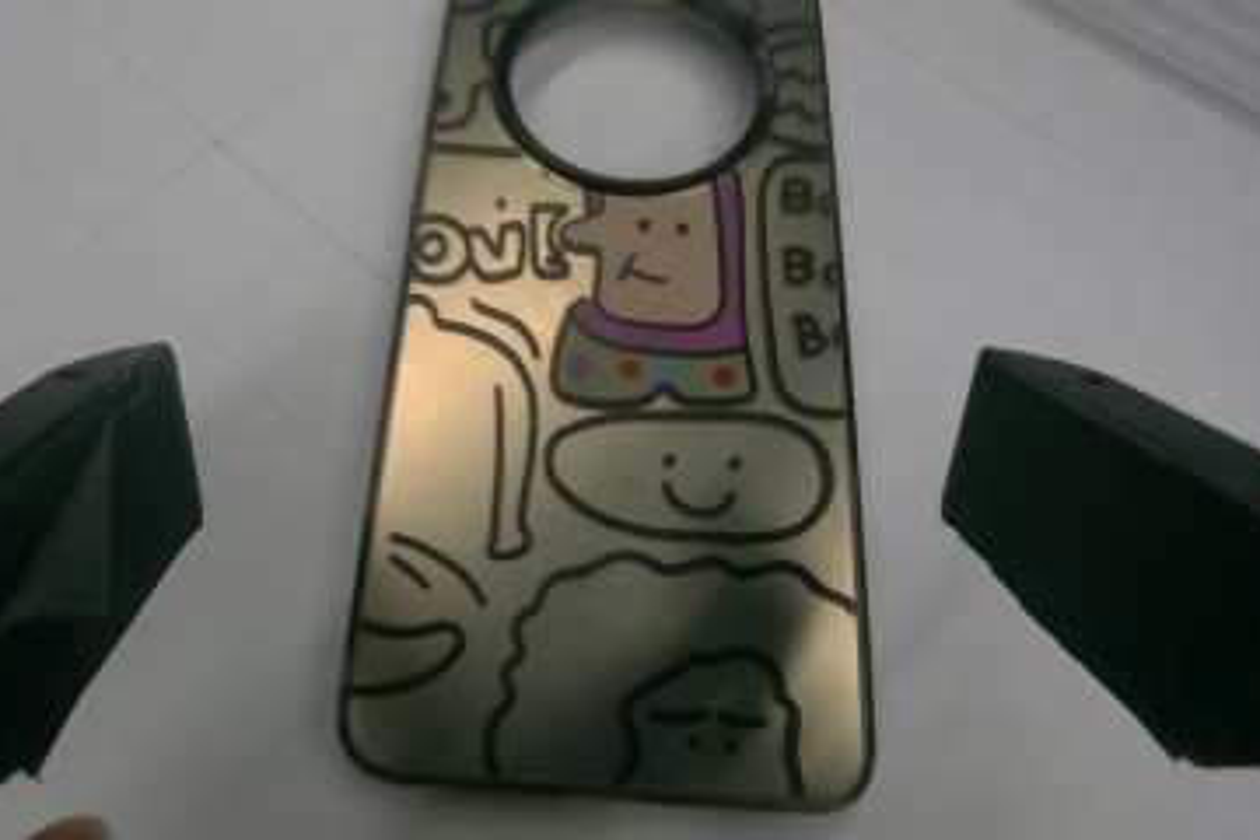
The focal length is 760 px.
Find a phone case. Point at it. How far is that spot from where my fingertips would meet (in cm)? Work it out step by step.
Where the fingertips would meet: at (569, 387), depth ≈ 10.8 cm
Phone case: at (610, 621), depth ≈ 11.6 cm
Forward = object depth - fingertip depth = 11.6 - 10.8 = 0.8 cm
Right of the fingertips ≈ 0.7 cm
Down from the fingertips ≈ 3.5 cm
Straight-line distance = √(forward² + right² + down²) = √(0.8² + 0.7² + 3.5²) = 3.7 cm
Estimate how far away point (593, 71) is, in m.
0.166
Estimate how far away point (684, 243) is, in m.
0.137
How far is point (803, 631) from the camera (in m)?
0.116
